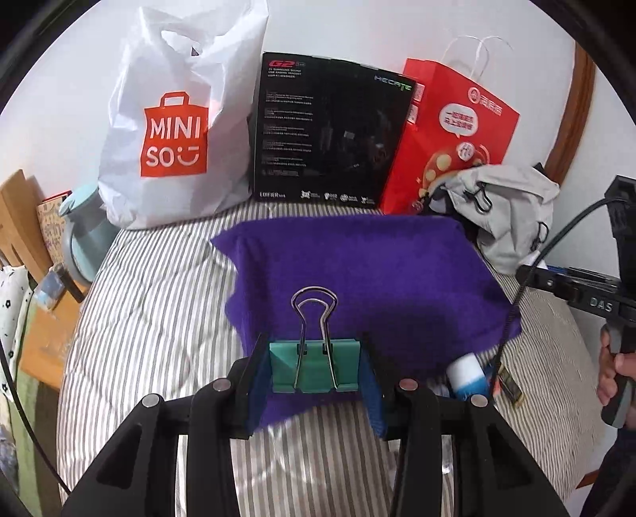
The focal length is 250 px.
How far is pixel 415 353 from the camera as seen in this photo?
0.759ft

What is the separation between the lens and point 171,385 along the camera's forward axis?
0.18 meters

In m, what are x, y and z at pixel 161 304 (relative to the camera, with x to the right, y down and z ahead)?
(-0.170, 0.031, 0.232)

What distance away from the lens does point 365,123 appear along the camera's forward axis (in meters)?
0.29

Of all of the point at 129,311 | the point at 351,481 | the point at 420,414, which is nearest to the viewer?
the point at 420,414

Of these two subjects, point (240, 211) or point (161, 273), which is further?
point (240, 211)

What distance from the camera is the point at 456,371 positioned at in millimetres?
192

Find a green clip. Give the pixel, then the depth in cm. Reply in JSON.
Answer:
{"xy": [316, 368], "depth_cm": 10.7}

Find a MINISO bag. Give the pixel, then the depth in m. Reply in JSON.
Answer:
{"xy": [175, 131], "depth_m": 0.201}

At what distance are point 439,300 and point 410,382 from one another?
241 millimetres

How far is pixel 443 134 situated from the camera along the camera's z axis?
282mm

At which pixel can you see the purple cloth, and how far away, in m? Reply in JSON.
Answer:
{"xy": [358, 271], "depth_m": 0.295}

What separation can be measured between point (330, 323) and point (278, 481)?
0.16 m

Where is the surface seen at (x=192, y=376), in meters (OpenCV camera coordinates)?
(-0.111, 0.092, 0.190)

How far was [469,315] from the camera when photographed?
27.3 centimetres

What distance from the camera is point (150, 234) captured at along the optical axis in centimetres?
29.8

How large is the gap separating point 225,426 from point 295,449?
137 millimetres

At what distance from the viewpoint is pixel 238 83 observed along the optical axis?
204 millimetres

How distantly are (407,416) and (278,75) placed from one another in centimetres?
34.3

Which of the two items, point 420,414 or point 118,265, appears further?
point 118,265
